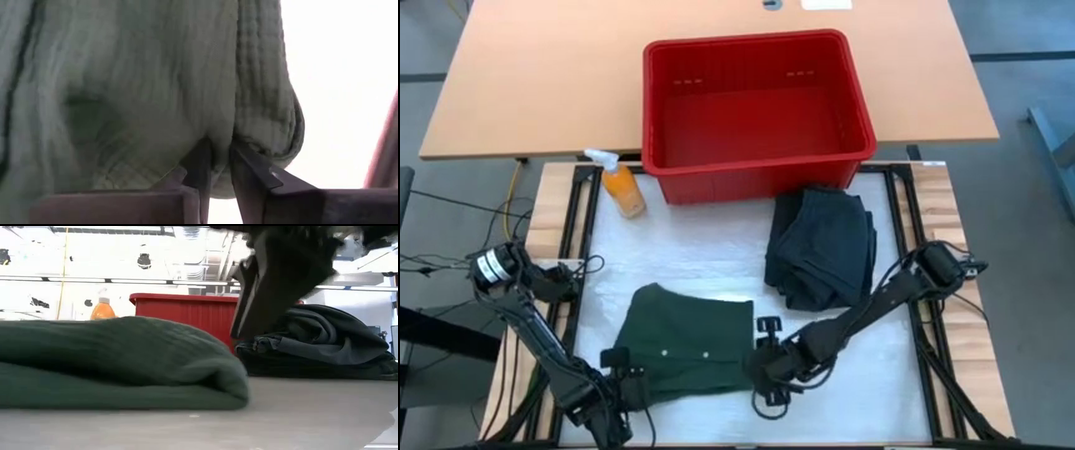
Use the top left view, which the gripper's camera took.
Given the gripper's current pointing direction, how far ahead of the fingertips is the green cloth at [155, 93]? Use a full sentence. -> The approach-axis offset between the TCP and the green cloth at [155, 93] is 0.008 m.
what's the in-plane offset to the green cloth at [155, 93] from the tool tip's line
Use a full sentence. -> The end effector points straight at the green cloth at [155, 93] after shifting 0.034 m to the left and 0.029 m up.
